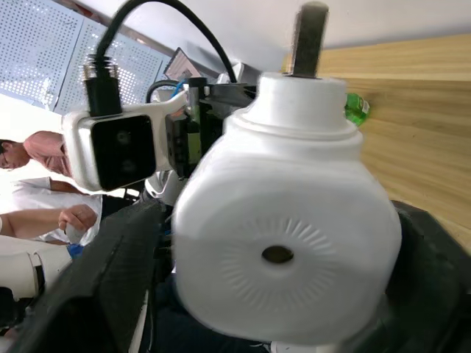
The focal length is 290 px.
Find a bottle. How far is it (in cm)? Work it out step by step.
Pixel: (287, 229)
Edges: (179, 198), (398, 220)
Size in the image = √((398 − 179)² + (220 − 198)²) = 220 px
Physical size ≈ 5.6 cm
Distance = focal length × physical size ÷ size in the image = 290 × 5.6 ÷ 220 = 7.4 cm
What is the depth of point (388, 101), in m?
0.37
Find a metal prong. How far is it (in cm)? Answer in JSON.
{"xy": [311, 18], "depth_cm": 7.0}
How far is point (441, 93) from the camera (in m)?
0.31
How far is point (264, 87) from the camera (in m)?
0.07
